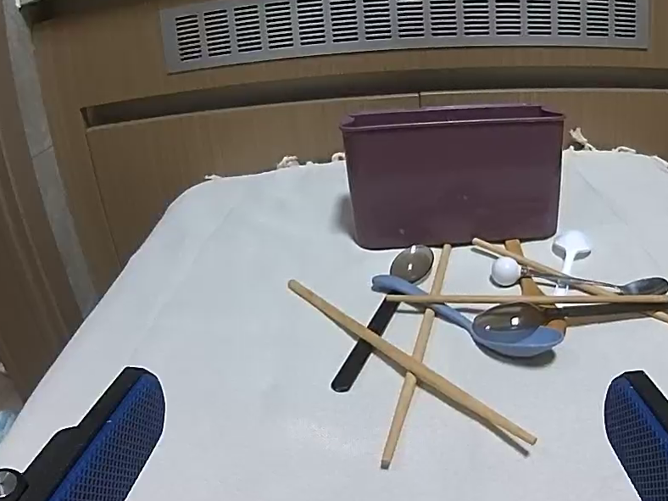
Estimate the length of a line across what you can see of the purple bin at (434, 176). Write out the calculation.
Actual span ≈ 17.7 cm
Opposite edges: (348, 181), (560, 169)
Span in the image = sqrt((560 - 348)^2 + (181 - 169)^2) = 212 px
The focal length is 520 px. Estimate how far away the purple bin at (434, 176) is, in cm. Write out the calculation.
Distance from the camera = focal length * actual span / span in the image = 520 * 17.7 / 212 = 43.4 cm
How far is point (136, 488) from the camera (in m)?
0.224
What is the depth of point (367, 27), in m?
0.565
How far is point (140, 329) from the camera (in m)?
0.358
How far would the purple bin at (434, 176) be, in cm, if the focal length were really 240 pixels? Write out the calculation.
Distance from the camera = focal length * actual span / span in the image = 240 * 17.7 / 212 = 20.0 cm
